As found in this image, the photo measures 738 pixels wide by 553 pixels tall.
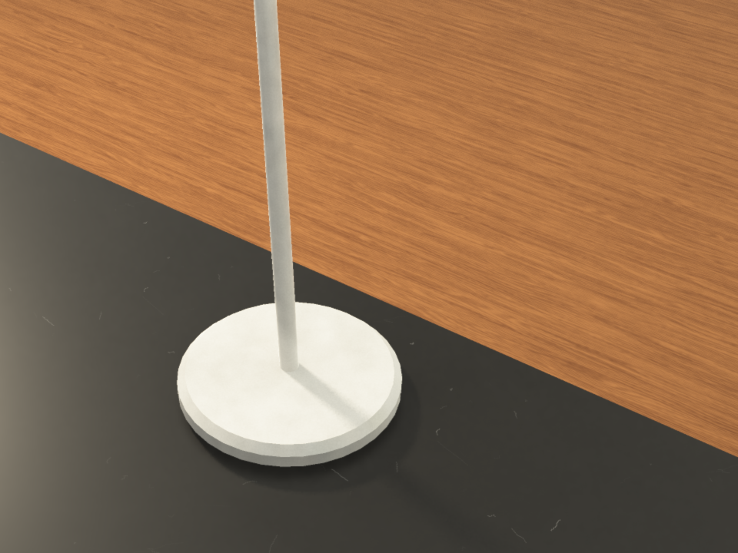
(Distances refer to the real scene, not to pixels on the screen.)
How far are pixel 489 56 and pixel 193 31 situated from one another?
2.649 feet

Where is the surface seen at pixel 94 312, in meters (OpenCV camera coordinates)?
(-0.184, 0.024, 0.733)

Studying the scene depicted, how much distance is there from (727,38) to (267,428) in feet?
9.127

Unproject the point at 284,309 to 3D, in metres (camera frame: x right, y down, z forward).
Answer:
(-0.050, 0.020, 0.648)

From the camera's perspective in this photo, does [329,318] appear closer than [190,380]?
No

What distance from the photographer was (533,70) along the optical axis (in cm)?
287.8

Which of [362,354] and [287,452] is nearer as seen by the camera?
[287,452]

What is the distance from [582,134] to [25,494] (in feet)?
7.171

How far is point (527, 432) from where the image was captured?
0.661 metres

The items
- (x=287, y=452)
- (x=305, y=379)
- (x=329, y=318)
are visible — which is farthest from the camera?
(x=329, y=318)

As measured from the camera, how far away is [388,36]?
3002mm

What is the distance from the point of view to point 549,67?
113.88 inches

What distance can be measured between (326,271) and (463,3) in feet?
4.459

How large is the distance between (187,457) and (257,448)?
0.044m

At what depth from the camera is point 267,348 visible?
0.685 meters

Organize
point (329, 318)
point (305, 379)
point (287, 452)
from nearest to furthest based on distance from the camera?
1. point (287, 452)
2. point (305, 379)
3. point (329, 318)

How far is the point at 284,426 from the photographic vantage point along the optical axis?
24.87 inches

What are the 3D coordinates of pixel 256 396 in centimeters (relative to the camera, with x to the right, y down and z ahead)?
(-6.7, 7.2, 65.0)

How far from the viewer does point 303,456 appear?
0.621 metres

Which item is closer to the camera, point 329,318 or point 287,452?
point 287,452

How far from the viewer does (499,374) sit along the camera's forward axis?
70.1 centimetres

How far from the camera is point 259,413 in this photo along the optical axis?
0.639 meters

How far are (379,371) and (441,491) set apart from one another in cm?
8.9
